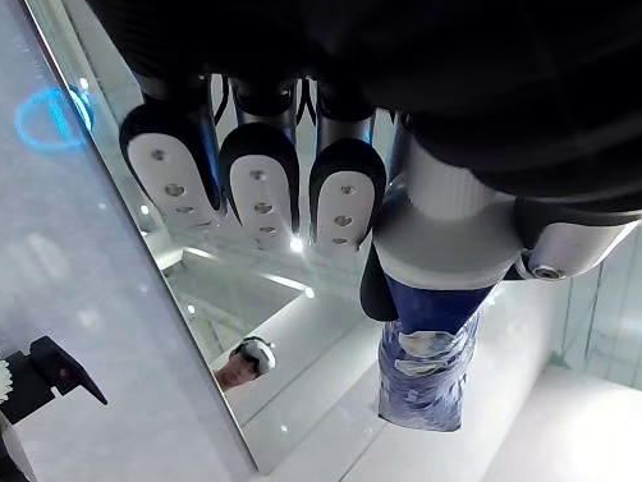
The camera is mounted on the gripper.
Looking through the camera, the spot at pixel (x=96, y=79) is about 34.7 centimetres away.
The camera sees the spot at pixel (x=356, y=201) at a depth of 11.1 centimetres.
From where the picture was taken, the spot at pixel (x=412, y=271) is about 11.7 centimetres away.
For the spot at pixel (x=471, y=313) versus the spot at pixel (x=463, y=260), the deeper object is the spot at pixel (x=471, y=313).
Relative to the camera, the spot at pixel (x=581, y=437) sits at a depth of 148.4 centimetres.
